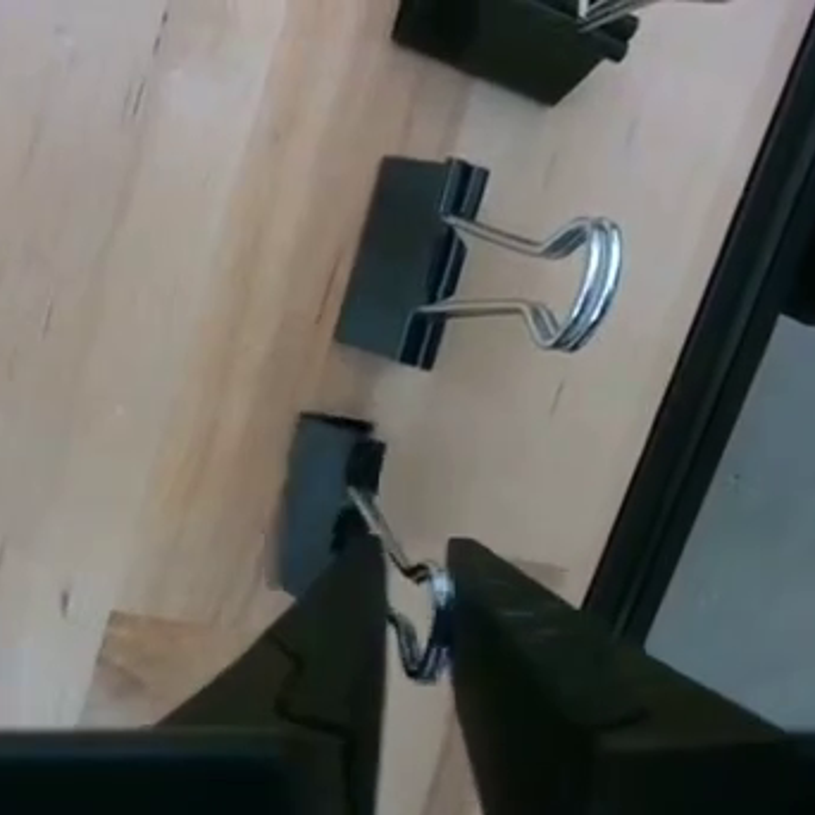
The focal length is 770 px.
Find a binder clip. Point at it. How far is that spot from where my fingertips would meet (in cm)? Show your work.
Where the fingertips would meet: at (419, 572), depth ≈ 11.0 cm
Binder clip: at (523, 44), depth ≈ 12.7 cm
Forward = object depth - fingertip depth = 12.7 - 11.0 = 1.7 cm
Right of the fingertips ≈ 1.9 cm
Down from the fingertips ≈ -8.4 cm
Distance = √(forward² + right² + down²) = √(1.7² + 1.9² + (-8.4)²) = 8.8 cm
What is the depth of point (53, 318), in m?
0.125
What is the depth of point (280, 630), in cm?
7.6
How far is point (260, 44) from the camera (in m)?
0.124
